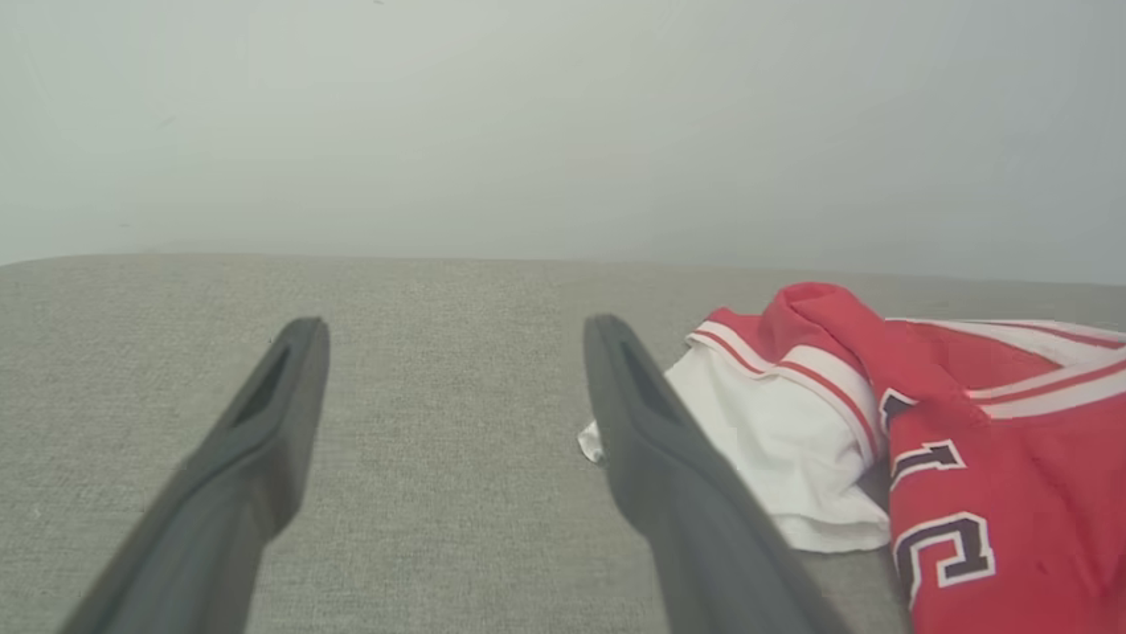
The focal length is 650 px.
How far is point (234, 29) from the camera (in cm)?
58.4
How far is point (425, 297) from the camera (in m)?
0.427
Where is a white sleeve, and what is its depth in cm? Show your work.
Location: (774, 428)
Edges: (718, 352), (869, 549)
Apparent size = √((869 − 718)² + (549 − 352)²) = 248 px
True size ≈ 11.3 cm
Depth = focal length × true size ÷ apparent size = 650 × 11.3 ÷ 248 = 29.6 cm
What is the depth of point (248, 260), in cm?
47.9
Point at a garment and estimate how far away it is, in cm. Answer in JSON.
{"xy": [1109, 551], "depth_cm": 20.4}
